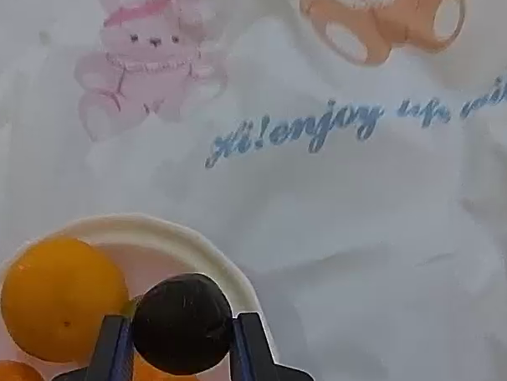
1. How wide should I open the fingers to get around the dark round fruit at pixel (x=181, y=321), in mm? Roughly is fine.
24
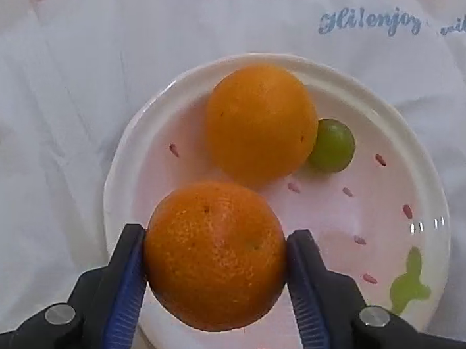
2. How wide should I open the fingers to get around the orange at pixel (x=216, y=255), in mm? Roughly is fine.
38
